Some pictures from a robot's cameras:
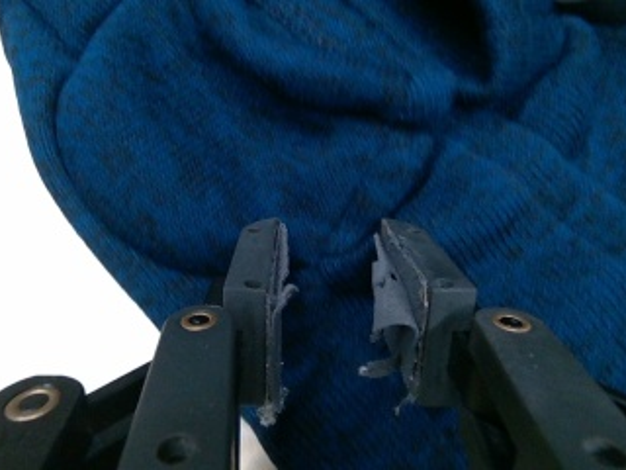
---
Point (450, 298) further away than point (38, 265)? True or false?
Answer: False.
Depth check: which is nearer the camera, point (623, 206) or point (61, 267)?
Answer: The nearer one is point (623, 206).
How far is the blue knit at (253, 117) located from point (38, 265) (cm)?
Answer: Approximately 7.7cm.
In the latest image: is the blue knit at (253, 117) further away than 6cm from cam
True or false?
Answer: True.
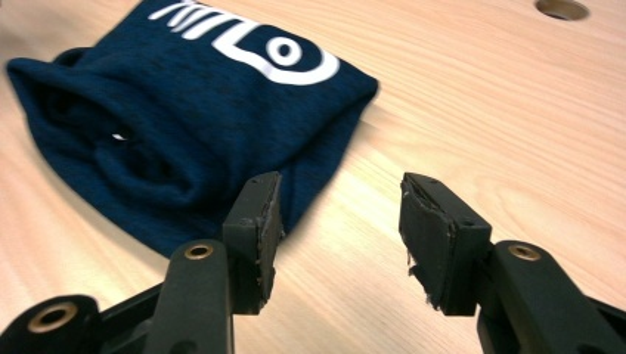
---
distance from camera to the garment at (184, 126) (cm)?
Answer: Maybe 18.3cm.
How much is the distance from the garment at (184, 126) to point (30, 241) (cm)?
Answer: approx 11.0cm
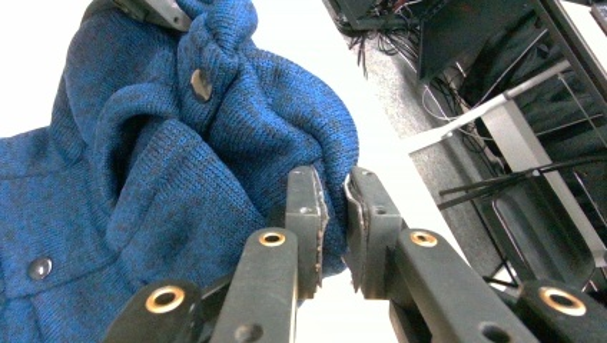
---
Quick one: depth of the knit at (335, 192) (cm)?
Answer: 10.0cm, roughly.
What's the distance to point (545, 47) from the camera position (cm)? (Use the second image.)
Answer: About 28.4cm.
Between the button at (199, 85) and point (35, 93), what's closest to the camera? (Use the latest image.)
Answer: The button at (199, 85) is closer to the camera.
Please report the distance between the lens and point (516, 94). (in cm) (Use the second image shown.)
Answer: Maybe 24.9cm.
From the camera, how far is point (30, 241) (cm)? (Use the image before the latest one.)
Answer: Close to 18.2cm.
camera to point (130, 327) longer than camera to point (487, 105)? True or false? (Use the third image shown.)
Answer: False.
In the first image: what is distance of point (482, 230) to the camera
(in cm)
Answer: About 9.3cm from the camera.
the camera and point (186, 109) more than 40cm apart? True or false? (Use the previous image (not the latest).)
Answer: False.
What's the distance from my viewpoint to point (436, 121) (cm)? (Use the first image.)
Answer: It's 10.0cm away.
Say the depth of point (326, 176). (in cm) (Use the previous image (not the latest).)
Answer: It's roughly 20.1cm from the lens.
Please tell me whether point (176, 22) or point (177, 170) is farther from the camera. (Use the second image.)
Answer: It would be point (176, 22).
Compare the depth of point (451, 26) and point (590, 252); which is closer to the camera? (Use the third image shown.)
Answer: That's point (590, 252).
